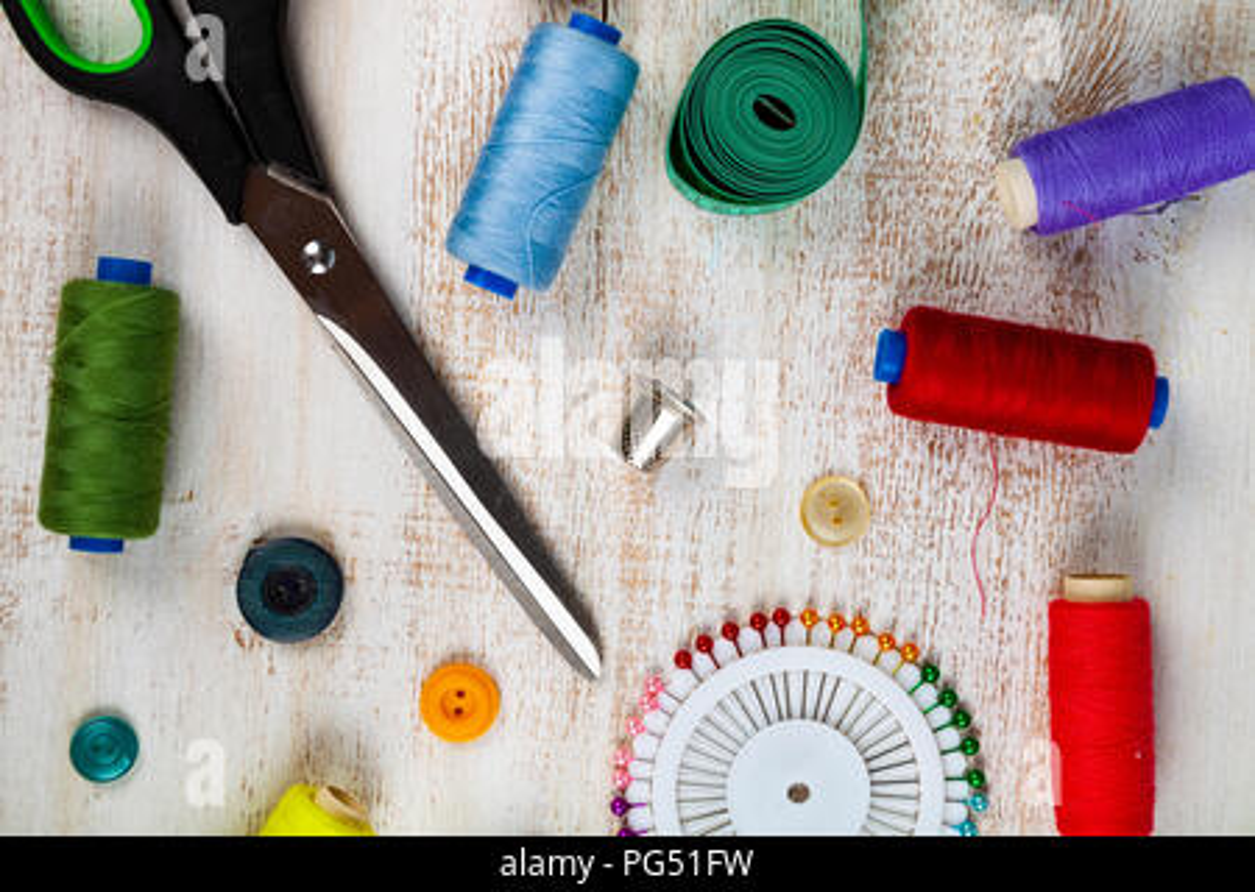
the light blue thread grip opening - 2.5 centimeters
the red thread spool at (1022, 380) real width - 2.4 centimeters
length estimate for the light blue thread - 6.1 centimeters
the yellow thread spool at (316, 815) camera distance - 40.5 centimeters
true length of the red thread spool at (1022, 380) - 6.4 centimeters
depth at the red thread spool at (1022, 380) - 40.1 centimeters
